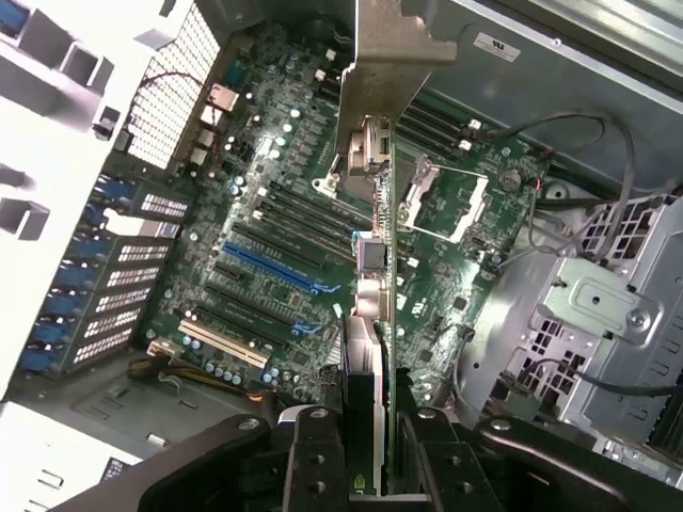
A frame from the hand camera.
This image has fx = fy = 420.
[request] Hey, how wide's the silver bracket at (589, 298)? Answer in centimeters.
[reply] Roughly 4.9 cm.
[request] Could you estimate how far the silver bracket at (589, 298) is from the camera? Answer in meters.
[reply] About 0.316 m.
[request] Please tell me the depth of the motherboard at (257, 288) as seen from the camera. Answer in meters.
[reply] About 0.391 m from the camera.
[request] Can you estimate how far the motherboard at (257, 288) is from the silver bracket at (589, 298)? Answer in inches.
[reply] Straight line: 10.9 in.
